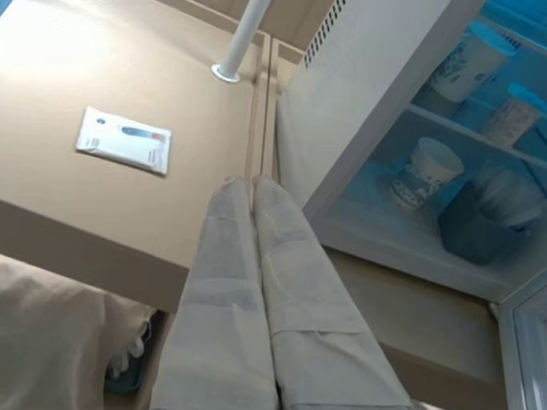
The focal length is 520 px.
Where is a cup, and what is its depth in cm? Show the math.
Location: (434, 166)
Edges: (394, 193), (449, 148)
Apparent size = sqrt((449 - 394)**2 + (193 - 148)**2) = 71 px
Real size ~ 9.8 cm
Distance = focal length * real size / apparent size = 520 * 9.8 / 71 = 71.8 cm
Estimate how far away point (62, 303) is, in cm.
88.8
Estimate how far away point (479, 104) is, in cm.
75.6
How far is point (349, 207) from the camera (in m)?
0.73
